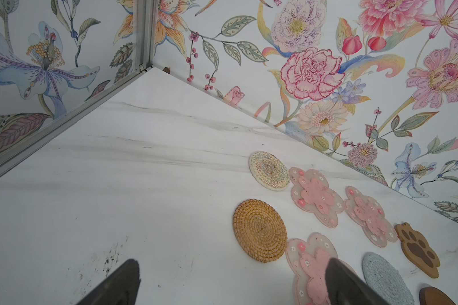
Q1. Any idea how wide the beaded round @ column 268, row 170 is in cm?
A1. 10.5cm.

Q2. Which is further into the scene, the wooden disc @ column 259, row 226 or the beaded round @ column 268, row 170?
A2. The beaded round.

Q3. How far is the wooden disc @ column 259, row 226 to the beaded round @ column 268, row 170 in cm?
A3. 13.7cm.

